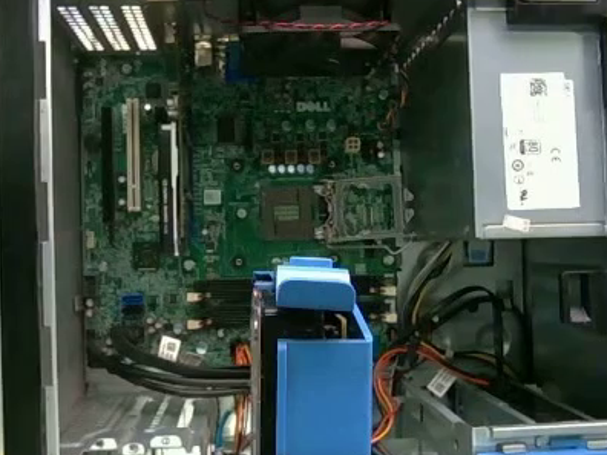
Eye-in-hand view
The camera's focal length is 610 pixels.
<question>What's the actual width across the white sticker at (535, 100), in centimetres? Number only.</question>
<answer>4.1</answer>
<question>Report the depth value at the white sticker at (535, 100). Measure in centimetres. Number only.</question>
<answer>34.3</answer>
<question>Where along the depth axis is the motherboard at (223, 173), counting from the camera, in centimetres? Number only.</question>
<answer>47.4</answer>
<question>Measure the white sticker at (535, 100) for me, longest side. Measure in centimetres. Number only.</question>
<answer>7.7</answer>
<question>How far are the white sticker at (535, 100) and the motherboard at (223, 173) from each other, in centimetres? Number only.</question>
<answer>23.0</answer>
